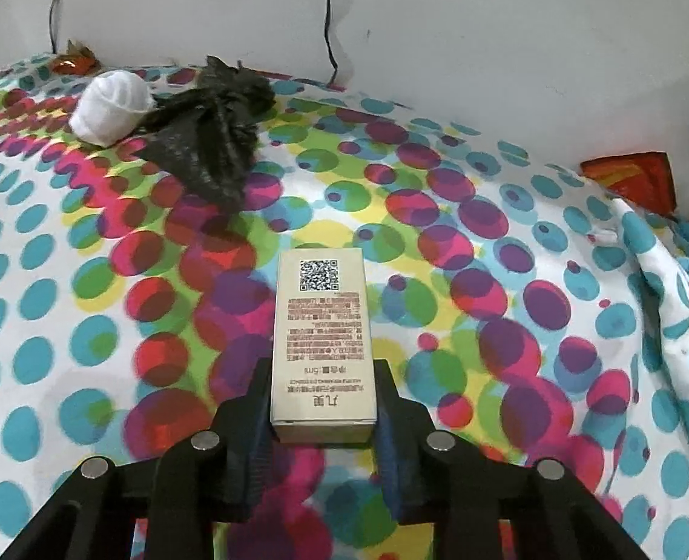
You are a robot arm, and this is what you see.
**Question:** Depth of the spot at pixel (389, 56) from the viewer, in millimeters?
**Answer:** It's 231 millimeters away.

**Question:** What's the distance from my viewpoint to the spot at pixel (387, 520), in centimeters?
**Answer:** Somewhere near 10.1 centimeters.

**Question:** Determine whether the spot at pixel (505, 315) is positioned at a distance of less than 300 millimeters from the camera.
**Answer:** yes

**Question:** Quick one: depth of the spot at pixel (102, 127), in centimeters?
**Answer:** Close to 18.6 centimeters.

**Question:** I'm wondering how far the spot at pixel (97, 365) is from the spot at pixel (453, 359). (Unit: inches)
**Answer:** ~5.5 inches

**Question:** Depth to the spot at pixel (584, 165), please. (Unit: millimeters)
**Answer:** 232 millimeters.

